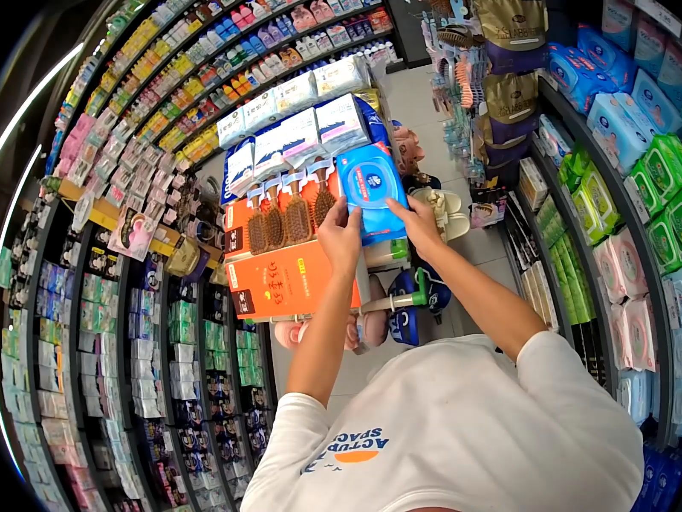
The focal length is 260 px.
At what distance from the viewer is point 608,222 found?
0.379m

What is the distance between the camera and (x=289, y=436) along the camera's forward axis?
276 millimetres

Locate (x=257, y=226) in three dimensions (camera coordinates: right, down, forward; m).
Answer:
(-0.210, -0.075, 0.635)

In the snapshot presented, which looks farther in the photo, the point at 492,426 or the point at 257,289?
the point at 257,289

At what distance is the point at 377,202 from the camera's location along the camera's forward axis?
464mm

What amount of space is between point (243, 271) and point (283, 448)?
48.3cm

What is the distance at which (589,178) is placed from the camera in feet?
1.402

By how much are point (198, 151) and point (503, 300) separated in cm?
367.9

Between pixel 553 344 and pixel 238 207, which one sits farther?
pixel 238 207

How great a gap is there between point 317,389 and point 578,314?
919mm

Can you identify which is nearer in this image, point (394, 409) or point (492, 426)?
point (492, 426)

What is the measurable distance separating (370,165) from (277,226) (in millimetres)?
263

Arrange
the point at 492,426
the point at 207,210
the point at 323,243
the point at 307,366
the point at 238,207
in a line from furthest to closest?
the point at 207,210 → the point at 238,207 → the point at 323,243 → the point at 307,366 → the point at 492,426

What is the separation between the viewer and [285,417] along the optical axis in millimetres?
308

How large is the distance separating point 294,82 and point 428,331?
1.296 m

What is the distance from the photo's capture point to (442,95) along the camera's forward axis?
91.0 centimetres

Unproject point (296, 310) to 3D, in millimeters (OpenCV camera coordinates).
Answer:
(-107, 128, 611)

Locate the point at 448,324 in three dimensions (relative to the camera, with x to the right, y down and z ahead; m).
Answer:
(0.589, 0.380, 1.323)

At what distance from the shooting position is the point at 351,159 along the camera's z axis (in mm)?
498

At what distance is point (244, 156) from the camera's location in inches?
25.82

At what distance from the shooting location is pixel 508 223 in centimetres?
116.9

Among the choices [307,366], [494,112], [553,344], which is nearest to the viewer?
[553,344]

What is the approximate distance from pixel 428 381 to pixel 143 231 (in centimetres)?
127.2
